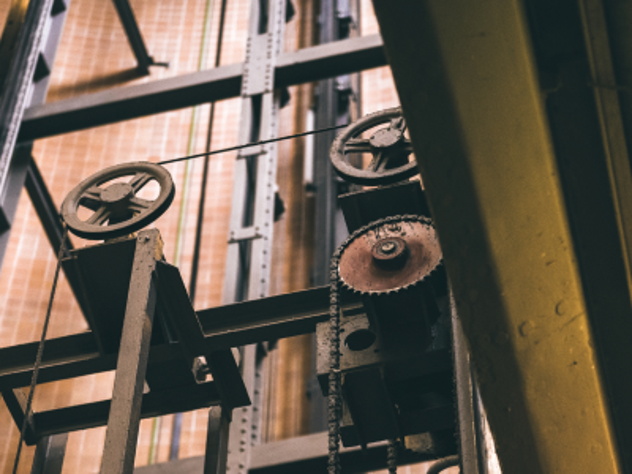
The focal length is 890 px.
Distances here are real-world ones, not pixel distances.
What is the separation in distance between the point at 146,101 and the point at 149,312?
6.20m

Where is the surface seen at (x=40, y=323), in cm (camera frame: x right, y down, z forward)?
(-318, 100, 1053)

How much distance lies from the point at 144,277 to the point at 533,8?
2569 millimetres

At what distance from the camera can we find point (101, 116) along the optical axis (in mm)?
10435

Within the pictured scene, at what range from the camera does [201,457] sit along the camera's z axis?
820 cm

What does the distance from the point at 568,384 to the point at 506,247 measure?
664 millimetres

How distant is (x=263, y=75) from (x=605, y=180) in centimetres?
728

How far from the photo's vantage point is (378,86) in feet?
38.2

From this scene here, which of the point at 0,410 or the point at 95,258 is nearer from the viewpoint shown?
the point at 95,258

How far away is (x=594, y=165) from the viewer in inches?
116

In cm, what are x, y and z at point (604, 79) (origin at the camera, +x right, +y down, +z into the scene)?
(88, -48, 267)

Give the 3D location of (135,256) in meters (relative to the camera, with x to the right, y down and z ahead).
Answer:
(-0.94, 0.10, 4.69)

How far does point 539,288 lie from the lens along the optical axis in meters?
3.00

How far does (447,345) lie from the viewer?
447 centimetres

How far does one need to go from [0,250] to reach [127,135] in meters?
3.19

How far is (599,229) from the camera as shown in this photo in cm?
308

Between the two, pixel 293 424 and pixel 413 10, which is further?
pixel 293 424

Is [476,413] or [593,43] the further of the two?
[476,413]

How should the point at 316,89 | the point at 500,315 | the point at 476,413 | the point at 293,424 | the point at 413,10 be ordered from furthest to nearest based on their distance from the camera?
1. the point at 316,89
2. the point at 293,424
3. the point at 476,413
4. the point at 500,315
5. the point at 413,10

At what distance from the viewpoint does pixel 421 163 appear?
2.76 meters

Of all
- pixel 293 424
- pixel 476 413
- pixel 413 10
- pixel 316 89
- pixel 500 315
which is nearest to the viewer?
pixel 413 10

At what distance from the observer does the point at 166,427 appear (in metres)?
9.71

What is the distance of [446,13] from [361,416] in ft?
8.70
